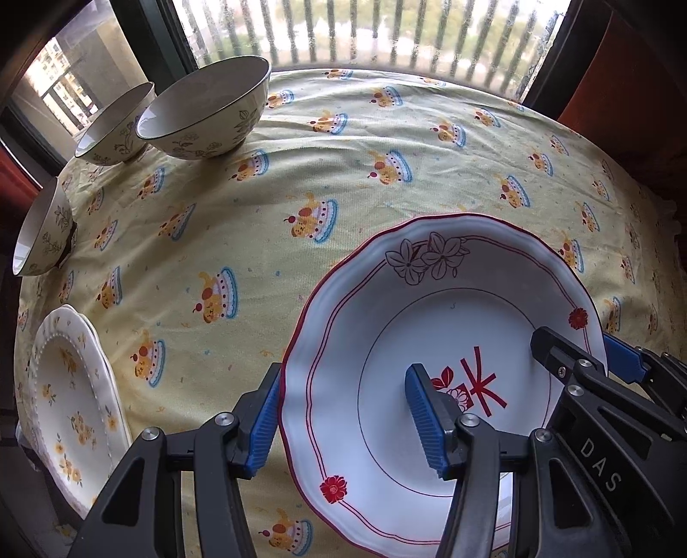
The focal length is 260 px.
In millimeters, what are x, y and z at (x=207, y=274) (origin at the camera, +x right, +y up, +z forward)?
(-102, 19, 174)

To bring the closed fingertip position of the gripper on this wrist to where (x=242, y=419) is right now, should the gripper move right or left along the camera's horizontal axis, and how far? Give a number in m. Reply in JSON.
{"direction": "left", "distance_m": 0.035}

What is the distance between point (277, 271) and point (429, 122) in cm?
20.8

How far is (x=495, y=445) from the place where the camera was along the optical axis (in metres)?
0.063

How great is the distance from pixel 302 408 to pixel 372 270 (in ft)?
0.231

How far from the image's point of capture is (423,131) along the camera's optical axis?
208mm

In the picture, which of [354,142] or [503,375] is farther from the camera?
[354,142]

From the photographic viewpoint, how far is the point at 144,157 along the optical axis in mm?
211

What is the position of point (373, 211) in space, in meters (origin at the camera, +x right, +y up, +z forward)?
(0.020, 0.065, 0.185)

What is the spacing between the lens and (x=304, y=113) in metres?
0.218

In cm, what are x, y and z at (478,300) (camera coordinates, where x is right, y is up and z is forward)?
(7.7, 0.0, 14.1)

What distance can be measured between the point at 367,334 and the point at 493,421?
0.294 ft

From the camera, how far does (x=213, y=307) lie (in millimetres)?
169

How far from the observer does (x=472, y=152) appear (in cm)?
20.4

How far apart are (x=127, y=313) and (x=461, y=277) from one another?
24.9 centimetres

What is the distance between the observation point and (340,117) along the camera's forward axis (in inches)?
8.48

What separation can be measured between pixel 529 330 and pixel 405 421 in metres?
0.092

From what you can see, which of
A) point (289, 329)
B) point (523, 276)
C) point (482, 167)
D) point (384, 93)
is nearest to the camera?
point (523, 276)

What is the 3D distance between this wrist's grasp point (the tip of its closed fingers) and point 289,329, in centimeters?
5.2

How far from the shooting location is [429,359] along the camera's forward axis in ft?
0.436

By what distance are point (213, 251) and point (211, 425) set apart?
143 millimetres

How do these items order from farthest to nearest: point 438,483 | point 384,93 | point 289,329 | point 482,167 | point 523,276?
1. point 384,93
2. point 482,167
3. point 289,329
4. point 523,276
5. point 438,483

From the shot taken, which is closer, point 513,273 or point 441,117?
point 513,273

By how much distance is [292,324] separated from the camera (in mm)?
166

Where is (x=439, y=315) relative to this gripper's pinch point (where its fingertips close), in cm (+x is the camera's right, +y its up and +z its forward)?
(5.1, 2.6, 0.9)

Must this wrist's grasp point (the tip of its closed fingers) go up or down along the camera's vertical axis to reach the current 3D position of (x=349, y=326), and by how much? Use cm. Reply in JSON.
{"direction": "up", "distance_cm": 2.2}
